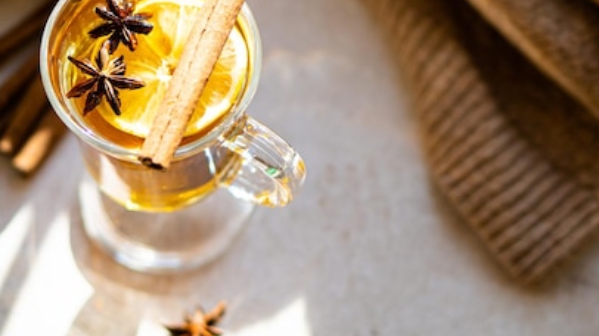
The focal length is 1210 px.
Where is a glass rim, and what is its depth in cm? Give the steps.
Location: (86, 130)
Opposite edges: (44, 27), (251, 95)
Span in pixels = sqrt((251 - 44)**2 + (95 - 27)**2) = 218 px
Physical span ~ 7.9 cm
Depth = focal length * physical span / span in pixels = 1210 * 7.9 / 218 = 43.8 cm
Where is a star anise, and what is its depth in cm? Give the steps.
Location: (102, 81)
Opposite edges: (68, 90), (140, 80)
Span in pixels = sqrt((140 - 68)**2 + (90 - 80)**2) = 73 px
Physical span ~ 2.7 cm
Depth = focal length * physical span / span in pixels = 1210 * 2.7 / 73 = 44.8 cm
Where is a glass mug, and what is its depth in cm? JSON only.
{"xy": [199, 162], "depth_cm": 47.3}
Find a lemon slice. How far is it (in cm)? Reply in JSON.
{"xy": [165, 62], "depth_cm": 46.0}
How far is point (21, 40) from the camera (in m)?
0.56
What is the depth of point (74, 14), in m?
0.47
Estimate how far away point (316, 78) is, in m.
0.58
